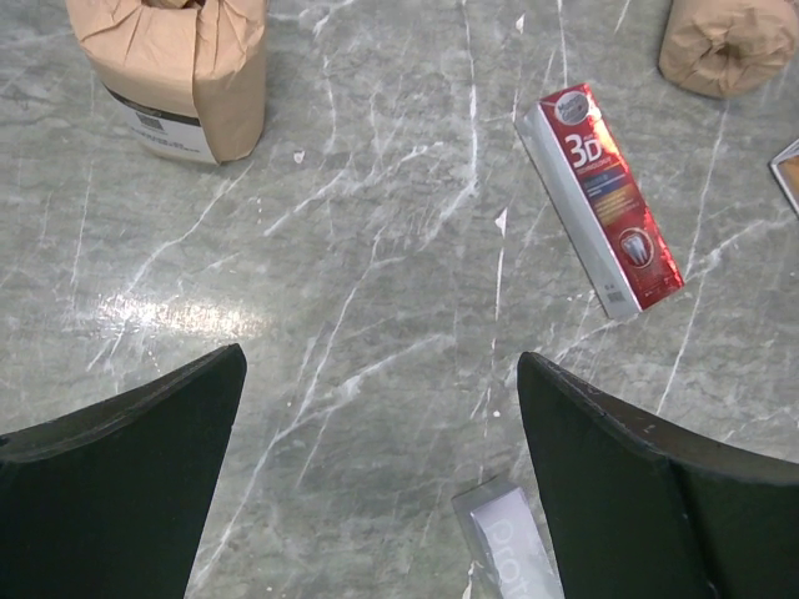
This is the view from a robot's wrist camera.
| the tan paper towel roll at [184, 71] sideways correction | 11 cm to the left. |
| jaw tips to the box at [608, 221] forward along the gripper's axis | 23 cm. |
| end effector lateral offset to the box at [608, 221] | 18 cm to the right. |
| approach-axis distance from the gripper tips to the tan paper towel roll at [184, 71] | 17 cm. |
